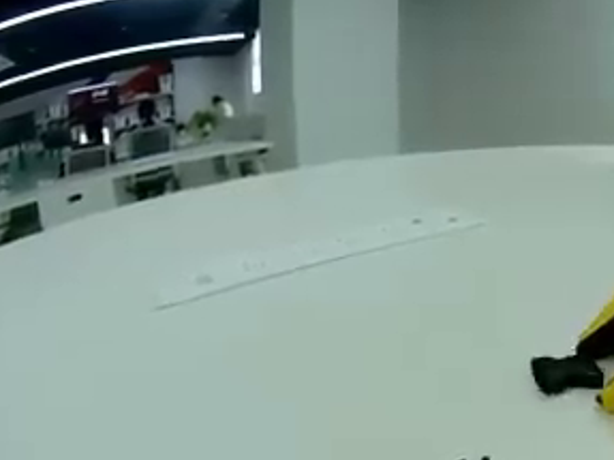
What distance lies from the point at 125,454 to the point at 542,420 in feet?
0.549

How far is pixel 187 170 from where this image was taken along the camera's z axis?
170.32 inches

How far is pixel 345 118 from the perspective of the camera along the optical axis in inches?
101.03

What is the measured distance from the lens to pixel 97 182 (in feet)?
6.486

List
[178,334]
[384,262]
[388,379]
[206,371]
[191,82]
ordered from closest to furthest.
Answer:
1. [388,379]
2. [206,371]
3. [178,334]
4. [384,262]
5. [191,82]

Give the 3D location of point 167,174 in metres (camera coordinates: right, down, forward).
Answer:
(-1.388, -0.559, 4.307)

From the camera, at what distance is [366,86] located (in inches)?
100.52

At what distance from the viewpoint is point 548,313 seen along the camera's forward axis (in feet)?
0.714

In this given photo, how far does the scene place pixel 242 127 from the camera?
455.1cm

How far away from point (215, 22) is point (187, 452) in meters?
5.705

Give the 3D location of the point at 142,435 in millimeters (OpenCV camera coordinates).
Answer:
(-76, 81, 171)

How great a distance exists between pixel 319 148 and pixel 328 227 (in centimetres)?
216.7

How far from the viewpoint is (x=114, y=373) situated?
0.225 metres

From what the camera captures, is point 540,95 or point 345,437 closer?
point 345,437

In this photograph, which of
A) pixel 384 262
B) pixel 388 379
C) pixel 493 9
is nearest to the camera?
pixel 388 379

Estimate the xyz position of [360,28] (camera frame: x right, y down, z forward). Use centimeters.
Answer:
(23.4, -115.9, 243.8)

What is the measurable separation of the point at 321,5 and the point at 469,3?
112.6 centimetres

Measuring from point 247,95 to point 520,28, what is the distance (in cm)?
374.9

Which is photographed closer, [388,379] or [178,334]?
[388,379]

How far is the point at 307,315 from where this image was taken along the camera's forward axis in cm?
26.1

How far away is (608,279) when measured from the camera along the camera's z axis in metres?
0.247

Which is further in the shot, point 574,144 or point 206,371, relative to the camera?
point 574,144

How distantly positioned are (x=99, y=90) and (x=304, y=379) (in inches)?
188.80
